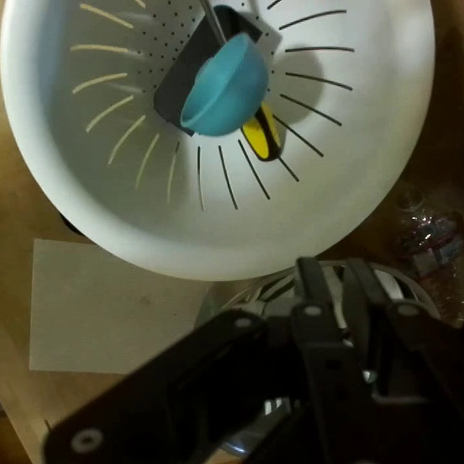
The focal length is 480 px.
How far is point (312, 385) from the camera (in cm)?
9.1
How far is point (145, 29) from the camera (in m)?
0.397
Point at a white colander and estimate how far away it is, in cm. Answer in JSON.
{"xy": [209, 213], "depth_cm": 39.9}
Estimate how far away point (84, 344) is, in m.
0.574
